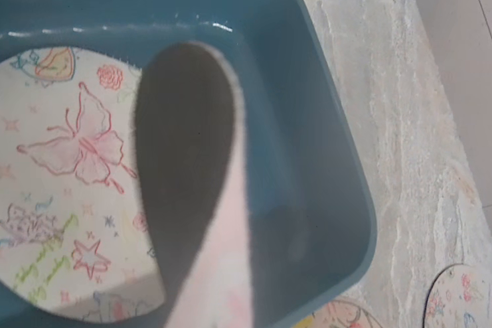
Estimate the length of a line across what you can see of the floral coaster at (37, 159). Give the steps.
Real size ≈ 15.5 cm
Edge pixels: (33, 50), (62, 315)
Apparent size = √((62 - 33)² + (315 - 50)²) = 267 px
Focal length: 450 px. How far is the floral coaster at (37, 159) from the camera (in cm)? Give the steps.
Distance from the camera = focal length × real size / apparent size = 450 × 15.5 / 267 = 26.1 cm
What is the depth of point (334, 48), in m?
0.464
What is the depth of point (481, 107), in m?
0.586
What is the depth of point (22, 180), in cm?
26.0
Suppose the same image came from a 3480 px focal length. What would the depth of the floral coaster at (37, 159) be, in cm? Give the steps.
Distance from the camera = focal length × real size / apparent size = 3480 × 15.5 / 267 = 202.0 cm
